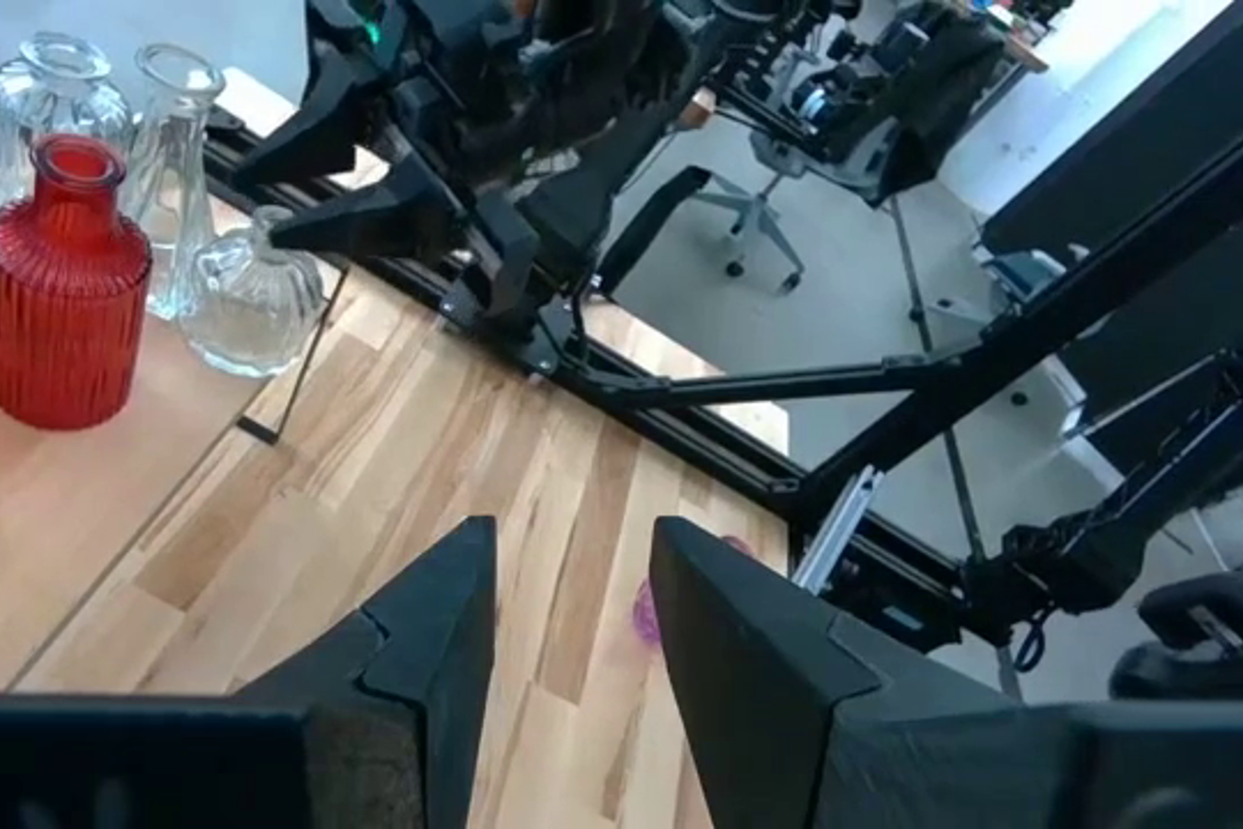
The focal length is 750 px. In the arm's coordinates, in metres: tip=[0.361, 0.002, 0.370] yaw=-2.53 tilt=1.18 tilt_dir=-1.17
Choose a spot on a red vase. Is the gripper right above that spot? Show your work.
Red vase: pixel (65, 249)
Going straight down, the gripper lands: below the picture
Gap right in the picture: about -0.137 m
Gap up in the picture: about 0.182 m
Picture right, in the arm's axes = (cos(yaw), sin(yaw)) = (cos(-2.53), sin(-2.53)) = (-0.819, -0.574)
Picture up, in the arm's axes = (-sin(yaw), cos(yaw)) = (0.574, -0.819)
Move = gap right * picture right + gap up * picture up = -0.137 * (-0.819, -0.574) + 0.182 * (0.574, -0.819) = (0.217, -0.070) m
Target = tip + move = (0.361, 0.002) + (0.217, -0.070) = (0.578, -0.068) m
Distance to move = sqrt(0.217^2 + (-0.070)^2) = 0.228 m
Lined up (within 0.02 m)? 0.228 >= 0.02, so no
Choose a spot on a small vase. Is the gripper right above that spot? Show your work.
Small vase: pixel (254, 286)
Going straight down, the gripper lands: below the picture
Gap right in the picture: about -0.076 m
Gap up in the picture: about 0.268 m
Picture right, in the arm's axes = (cos(yaw), sin(yaw)) = (cos(-2.53), sin(-2.53)) = (-0.819, -0.574)
Picture up, in the arm's axes = (-sin(yaw), cos(yaw)) = (0.574, -0.819)
Move = gap right * picture right + gap up * picture up = -0.076 * (-0.819, -0.574) + 0.268 * (0.574, -0.819) = (0.216, -0.176) m
Target = tip + move = (0.361, 0.002) + (0.216, -0.176) = (0.577, -0.174) m
Distance to move = sqrt(0.216^2 + (-0.176)^2) = 0.279 m
Lined up (within 0.02 m)? 0.279 >= 0.02, so no
